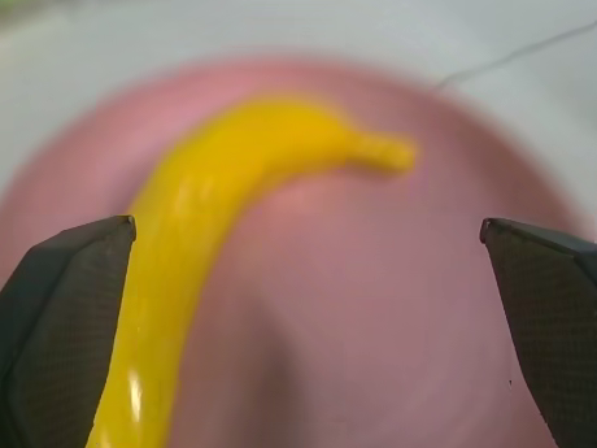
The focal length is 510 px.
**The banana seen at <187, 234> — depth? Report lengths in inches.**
6.7 in

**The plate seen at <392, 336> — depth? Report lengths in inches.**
7.0 in

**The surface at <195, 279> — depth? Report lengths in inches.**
6.6 in

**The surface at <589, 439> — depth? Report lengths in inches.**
2.9 in

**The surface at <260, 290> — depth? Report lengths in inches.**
7.3 in

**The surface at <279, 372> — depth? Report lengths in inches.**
6.6 in

